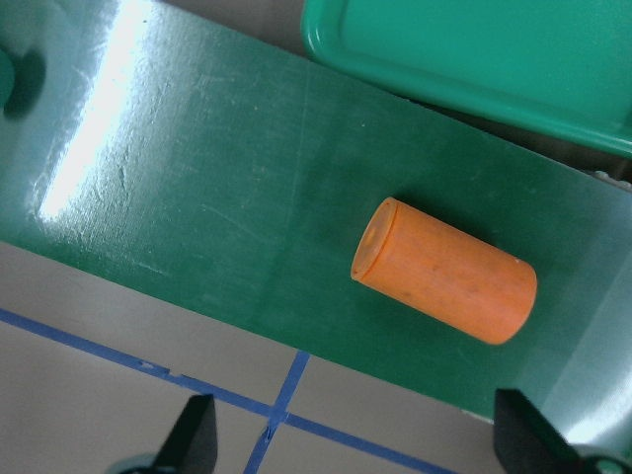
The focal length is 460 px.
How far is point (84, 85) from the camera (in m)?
0.24
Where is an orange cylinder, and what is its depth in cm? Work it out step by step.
Position in the image: (413, 257)
Edge pixels: (363, 234), (529, 313)
Size in the image = √((529 - 363)² + (313 - 234)²) = 184 px
Physical size ≈ 9.1 cm
Depth = focal length · physical size / size in the image = 460 · 9.1 / 184 = 22.8 cm
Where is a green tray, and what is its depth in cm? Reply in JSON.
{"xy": [543, 66], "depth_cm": 29.1}
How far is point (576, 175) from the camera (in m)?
0.24
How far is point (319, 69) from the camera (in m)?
0.23
